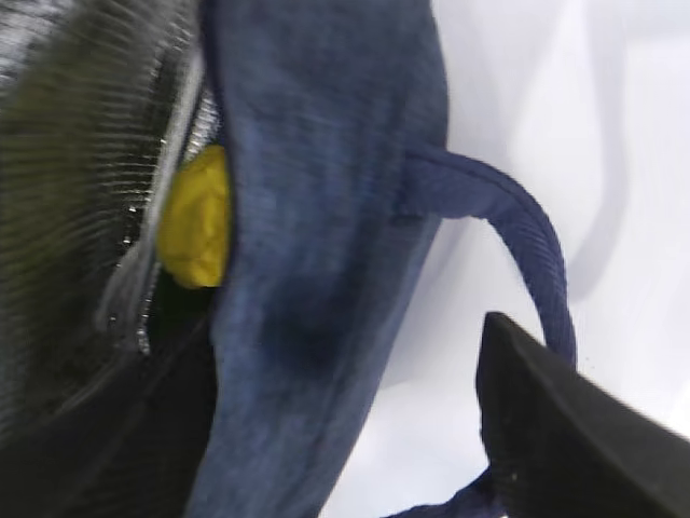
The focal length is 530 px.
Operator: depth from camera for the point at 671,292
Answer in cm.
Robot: 26.0
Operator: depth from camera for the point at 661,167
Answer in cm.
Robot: 26.7
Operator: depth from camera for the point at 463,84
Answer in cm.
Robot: 31.6
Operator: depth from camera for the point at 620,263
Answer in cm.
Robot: 27.1
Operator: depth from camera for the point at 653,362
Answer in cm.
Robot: 26.1
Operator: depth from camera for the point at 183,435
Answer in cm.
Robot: 10.0
